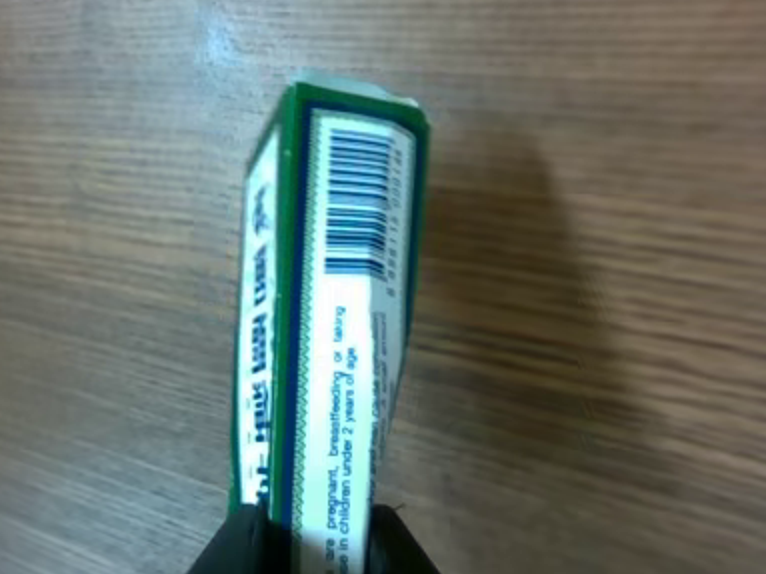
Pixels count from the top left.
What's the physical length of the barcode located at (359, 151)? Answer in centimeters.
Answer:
1.8
